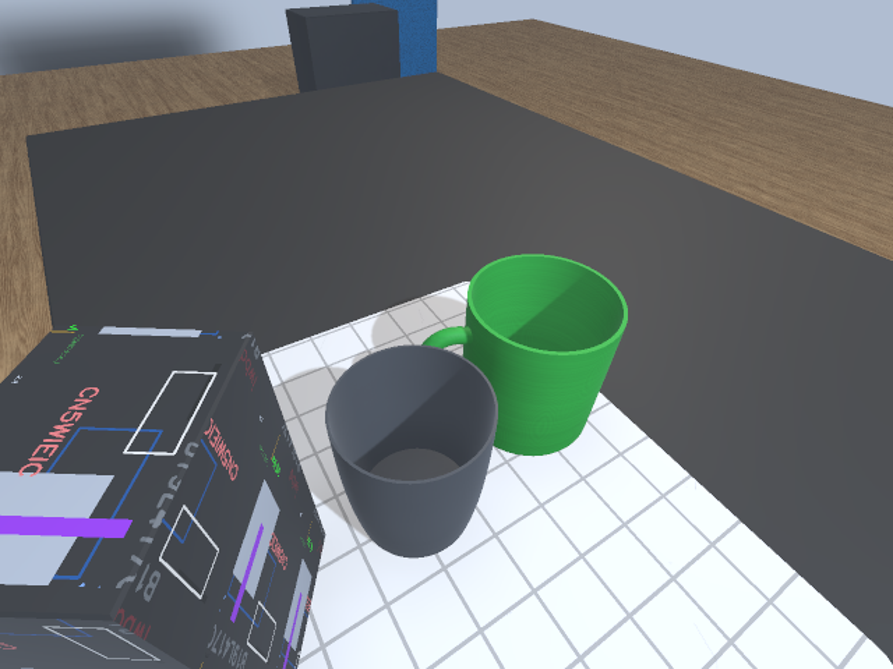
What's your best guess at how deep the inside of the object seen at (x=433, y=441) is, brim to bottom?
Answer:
About 8.3cm.
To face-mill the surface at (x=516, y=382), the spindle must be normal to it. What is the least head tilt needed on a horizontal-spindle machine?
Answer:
About 0 degrees.
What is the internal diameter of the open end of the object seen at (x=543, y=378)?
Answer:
About 8.2cm.
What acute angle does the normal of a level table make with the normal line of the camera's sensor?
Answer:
About 47 degrees.
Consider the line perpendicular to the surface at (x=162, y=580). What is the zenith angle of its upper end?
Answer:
About 90 degrees.
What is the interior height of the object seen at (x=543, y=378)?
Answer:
About 8.8cm.
